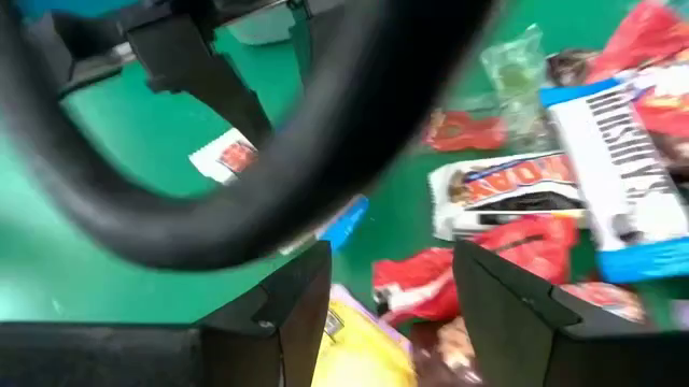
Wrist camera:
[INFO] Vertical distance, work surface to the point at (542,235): 1.8cm
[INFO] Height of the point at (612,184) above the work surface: 2.8cm
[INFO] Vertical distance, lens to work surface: 17.6cm
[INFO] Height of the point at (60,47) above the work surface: 12.4cm
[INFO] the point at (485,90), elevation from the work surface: 0.0cm
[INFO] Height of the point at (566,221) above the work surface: 1.8cm
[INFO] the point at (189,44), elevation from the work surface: 10.8cm
